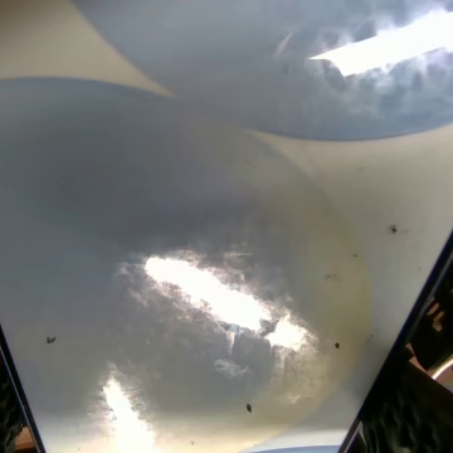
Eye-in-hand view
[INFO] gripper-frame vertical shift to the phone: 5.4 centimeters up.
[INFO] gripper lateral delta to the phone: 0.7 centimeters to the right.
